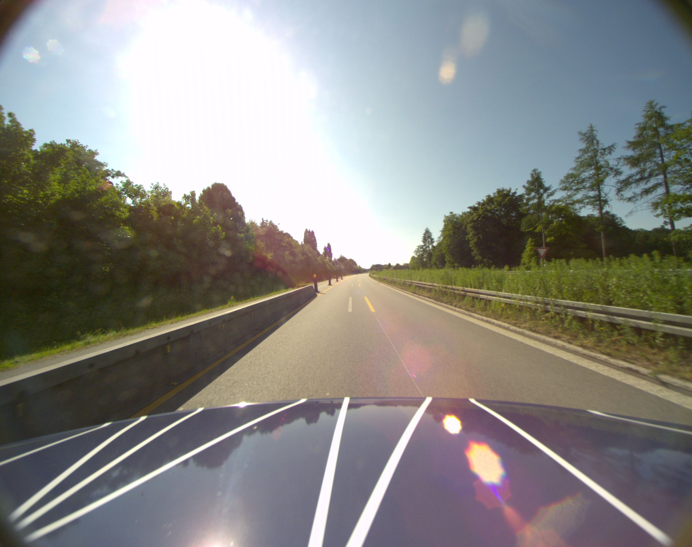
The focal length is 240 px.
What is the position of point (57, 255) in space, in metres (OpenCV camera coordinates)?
(-11.59, -0.83, 9.72)

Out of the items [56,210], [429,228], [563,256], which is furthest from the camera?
[429,228]

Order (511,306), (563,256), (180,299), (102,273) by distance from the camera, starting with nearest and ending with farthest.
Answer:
(511,306)
(102,273)
(180,299)
(563,256)

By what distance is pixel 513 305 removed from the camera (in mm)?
6940

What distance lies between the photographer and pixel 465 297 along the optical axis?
9.78m

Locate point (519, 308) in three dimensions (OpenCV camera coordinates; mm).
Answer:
(4465, 840, 6311)

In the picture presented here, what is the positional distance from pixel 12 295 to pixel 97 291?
2940mm

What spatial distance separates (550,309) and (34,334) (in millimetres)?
14925

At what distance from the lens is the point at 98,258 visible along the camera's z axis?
1123cm

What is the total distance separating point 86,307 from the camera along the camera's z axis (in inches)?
401

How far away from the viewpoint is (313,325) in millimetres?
7867

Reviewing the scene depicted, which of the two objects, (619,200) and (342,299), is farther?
(619,200)

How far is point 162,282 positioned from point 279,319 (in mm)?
11192

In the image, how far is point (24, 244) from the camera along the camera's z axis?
833 centimetres

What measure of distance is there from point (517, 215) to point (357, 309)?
108 feet

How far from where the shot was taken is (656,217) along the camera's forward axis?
15.4 m

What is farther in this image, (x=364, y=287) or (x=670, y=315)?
(x=364, y=287)

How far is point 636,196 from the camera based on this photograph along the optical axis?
17.3m

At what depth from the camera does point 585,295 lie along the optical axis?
4984 mm

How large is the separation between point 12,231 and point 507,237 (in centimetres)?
4262

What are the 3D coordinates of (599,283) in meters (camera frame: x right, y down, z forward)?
(5.41, 0.16, 5.21)

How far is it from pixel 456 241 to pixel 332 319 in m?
40.1

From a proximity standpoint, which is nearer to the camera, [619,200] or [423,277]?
[423,277]
